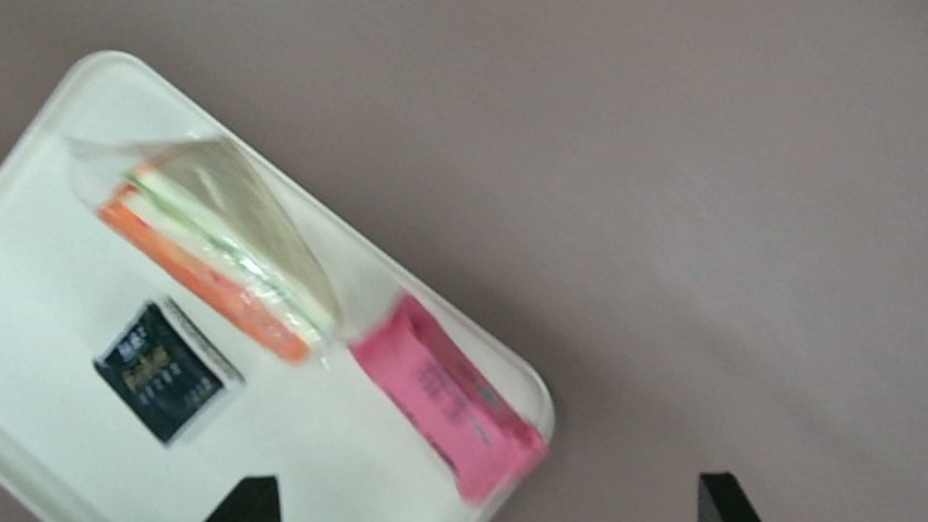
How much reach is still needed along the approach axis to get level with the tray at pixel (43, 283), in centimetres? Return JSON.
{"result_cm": 30.8}

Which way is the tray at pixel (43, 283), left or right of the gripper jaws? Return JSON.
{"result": "left"}

